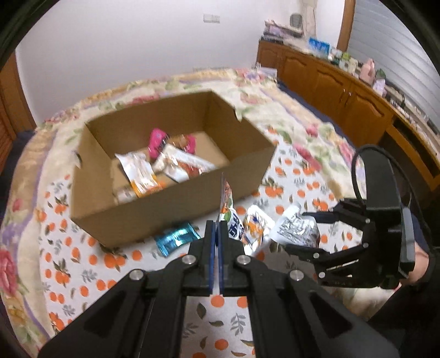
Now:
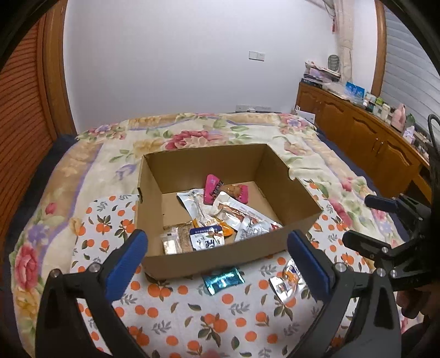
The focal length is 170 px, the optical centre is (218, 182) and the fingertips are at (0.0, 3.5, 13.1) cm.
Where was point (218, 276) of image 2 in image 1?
[169, 235]
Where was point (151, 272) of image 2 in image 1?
[99, 240]
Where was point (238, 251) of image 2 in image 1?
[181, 197]
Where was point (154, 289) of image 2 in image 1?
[110, 259]
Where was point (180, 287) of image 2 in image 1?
[134, 253]
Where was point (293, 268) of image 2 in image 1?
[254, 218]
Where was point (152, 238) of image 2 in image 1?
[98, 202]
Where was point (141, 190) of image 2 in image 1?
[80, 156]
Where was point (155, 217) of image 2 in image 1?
[102, 182]
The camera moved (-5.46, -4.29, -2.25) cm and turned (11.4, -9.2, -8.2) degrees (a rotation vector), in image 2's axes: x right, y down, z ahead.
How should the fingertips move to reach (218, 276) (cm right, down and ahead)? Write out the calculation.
In image 1: (169, 235)
Lens distortion: too large to triangulate
Depth ~ 27.5 cm
Right of the camera ~ 0.0 cm
Down from the camera ~ 17.1 cm
Offset = (right, down, depth) - fingertips = (0.0, 17.1, 27.5) - (0.0, 3.5, 13.1) = (0.0, 13.6, 14.4) cm
If I closed now, would that point be between the fingertips? no
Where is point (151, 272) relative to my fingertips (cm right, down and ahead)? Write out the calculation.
In image 1: (99, 240)
Lens distortion: too large to triangulate
Depth ~ 22.9 cm
Right of the camera ~ -10.8 cm
Down from the camera ~ 14.4 cm
Offset = (right, down, depth) - fingertips = (-10.8, 14.4, 22.9) - (0.0, 3.5, 13.1) = (-10.8, 10.9, 9.8) cm
If I closed now, would that point be between the fingertips? no
